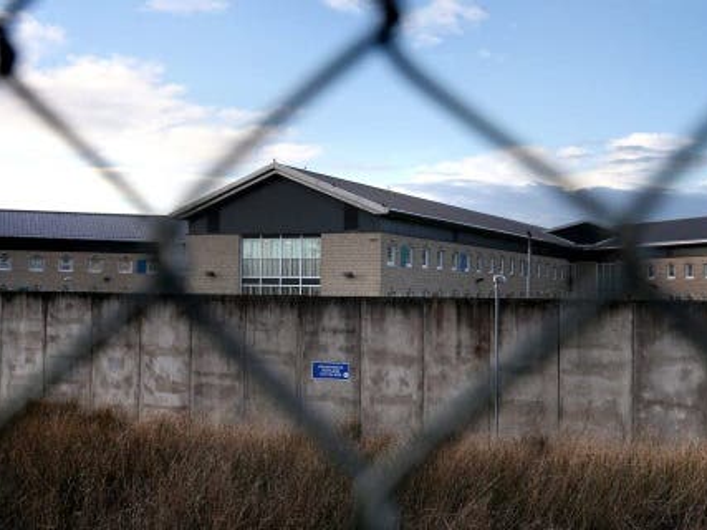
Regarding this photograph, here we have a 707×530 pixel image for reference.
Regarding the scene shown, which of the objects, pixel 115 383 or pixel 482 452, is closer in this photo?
pixel 482 452

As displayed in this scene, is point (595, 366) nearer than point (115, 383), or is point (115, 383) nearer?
point (595, 366)

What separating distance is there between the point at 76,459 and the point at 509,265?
7.15ft

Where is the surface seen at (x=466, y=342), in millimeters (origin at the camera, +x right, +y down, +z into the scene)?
(1531, 1046, 11546)

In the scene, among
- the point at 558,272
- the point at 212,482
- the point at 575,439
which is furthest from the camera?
the point at 575,439

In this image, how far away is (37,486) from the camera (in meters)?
3.43

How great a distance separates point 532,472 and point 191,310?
10.7ft

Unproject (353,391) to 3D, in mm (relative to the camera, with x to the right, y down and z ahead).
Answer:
(2, 1809, 12195)

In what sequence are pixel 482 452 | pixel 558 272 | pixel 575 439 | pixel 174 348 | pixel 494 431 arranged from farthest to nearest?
pixel 174 348
pixel 494 431
pixel 575 439
pixel 482 452
pixel 558 272

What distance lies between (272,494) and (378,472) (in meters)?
2.33

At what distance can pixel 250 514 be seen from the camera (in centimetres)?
296

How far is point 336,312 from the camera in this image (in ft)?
39.7

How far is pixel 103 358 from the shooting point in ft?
43.5

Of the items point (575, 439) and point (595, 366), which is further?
point (595, 366)

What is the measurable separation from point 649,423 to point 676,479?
7.13m

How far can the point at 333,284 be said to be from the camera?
23910 millimetres

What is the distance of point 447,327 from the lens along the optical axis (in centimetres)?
1159

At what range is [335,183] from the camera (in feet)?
8.69

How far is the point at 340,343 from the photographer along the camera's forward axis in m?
12.1

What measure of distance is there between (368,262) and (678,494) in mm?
19190

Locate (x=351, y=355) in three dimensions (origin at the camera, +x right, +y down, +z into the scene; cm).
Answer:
(-2, 128, 1208)

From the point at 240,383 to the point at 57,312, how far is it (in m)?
3.29

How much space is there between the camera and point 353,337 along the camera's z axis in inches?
476
